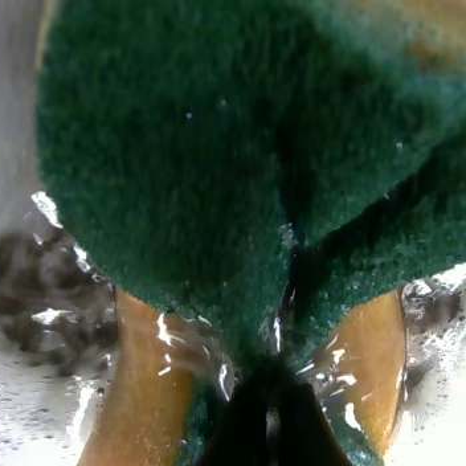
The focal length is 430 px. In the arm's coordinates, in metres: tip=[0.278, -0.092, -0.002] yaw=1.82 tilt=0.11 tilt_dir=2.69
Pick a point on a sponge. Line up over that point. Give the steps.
Sponge: pixel (290, 199)
Spot straight below the gripper: (272, 374)
Offset right in the picture ~ 0.003 m
Offset up in the picture ~ 0.044 m
Picture right, in the arm's axes = (cos(yaw), sin(yaw)) = (cos(1.82), sin(1.82)) = (-0.247, 0.969)
Picture up, in the arm's axes = (-sin(yaw), cos(yaw)) = (-0.969, -0.247)
Move = offset right * picture right + offset up * picture up = 0.003 * (-0.247, 0.969) + 0.044 * (-0.969, -0.247) = (-0.043, -0.008) m
Goal = tip + move = (0.278, -0.092) + (-0.043, -0.008) = (0.235, -0.100) m
Distance to move = sqrt((-0.043)**2 + (-0.008)**2) = 0.044 m
Already lined up (within 0.02 m)? 0.044 >= 0.02, so no
